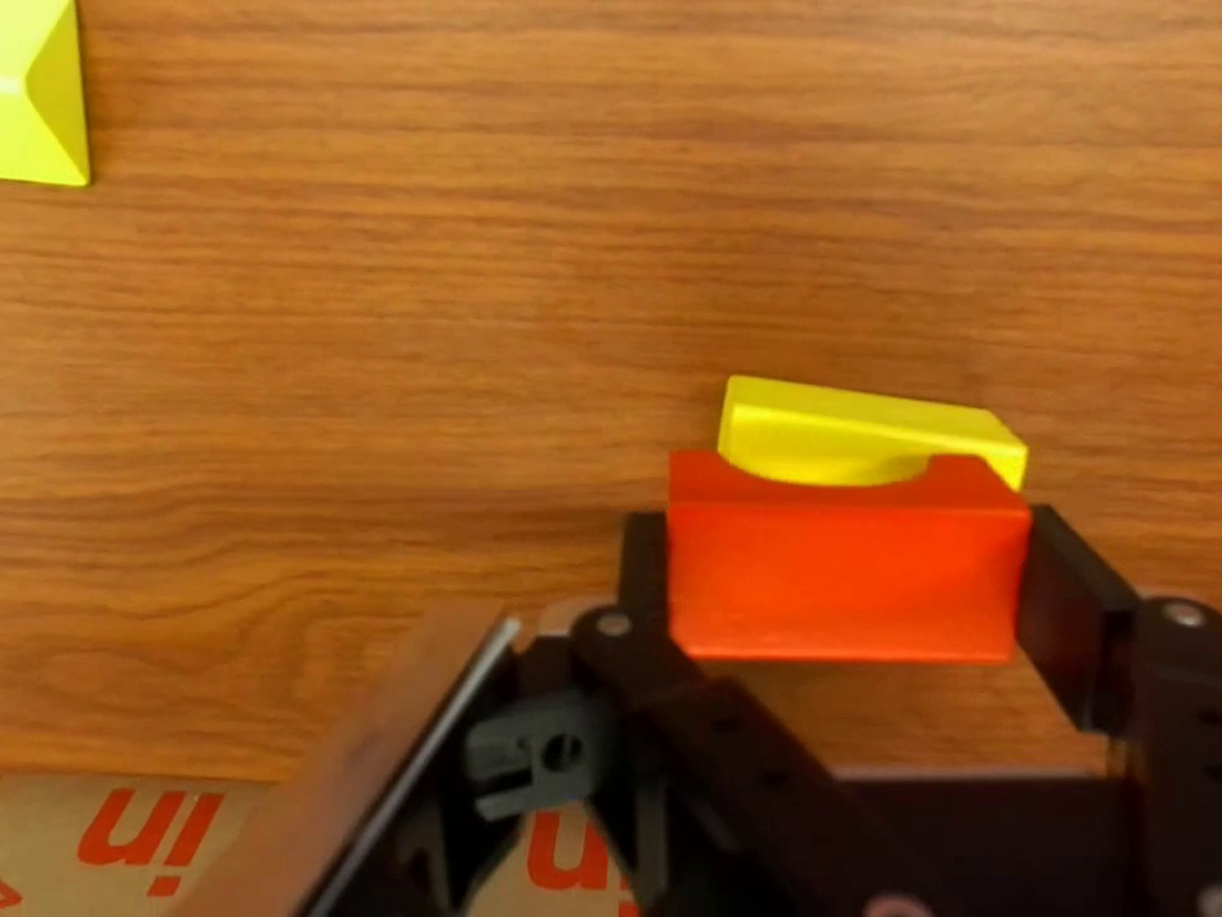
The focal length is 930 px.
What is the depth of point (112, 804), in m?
0.262
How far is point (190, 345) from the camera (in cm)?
22.1
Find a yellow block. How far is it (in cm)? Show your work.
Location: (810, 434)
Opposite edges: (722, 423), (1025, 464)
Size in the image = sqrt((1025 - 722)**2 + (464 - 423)**2) = 306 px
Real size ~ 6.5 cm
Depth = focal length * real size / size in the image = 930 * 6.5 / 306 = 19.8 cm
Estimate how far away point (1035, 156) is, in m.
0.206
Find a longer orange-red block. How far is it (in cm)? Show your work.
Location: (816, 571)
Opposite edges: (846, 659), (848, 487)
Size in the image = sqrt((848 - 846)**2 + (659 - 487)**2) = 172 px
Real size ~ 3.0 cm
Depth = focal length * real size / size in the image = 930 * 3.0 / 172 = 16.2 cm
